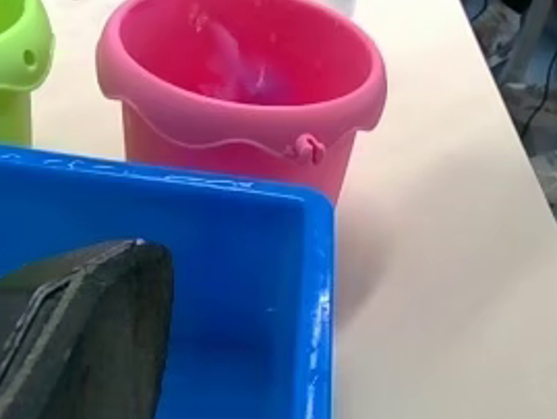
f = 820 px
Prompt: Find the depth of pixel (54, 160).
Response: Pixel (54, 160) lies at roughly 0.268 metres from the camera.

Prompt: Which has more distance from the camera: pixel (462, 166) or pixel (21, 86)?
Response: Between pixel (21, 86) and pixel (462, 166), the one lying at greater depth is pixel (462, 166).

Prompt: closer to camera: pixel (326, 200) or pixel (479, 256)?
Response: Pixel (326, 200) and pixel (479, 256) differ in depth, and the closer of them is pixel (326, 200).

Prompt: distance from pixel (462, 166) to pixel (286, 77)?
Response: Pixel (462, 166) and pixel (286, 77) are 0.143 metres apart.

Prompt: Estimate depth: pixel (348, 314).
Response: Pixel (348, 314) is at a depth of 0.350 metres.

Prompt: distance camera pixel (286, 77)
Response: The photo places pixel (286, 77) at a depth of 0.363 metres.

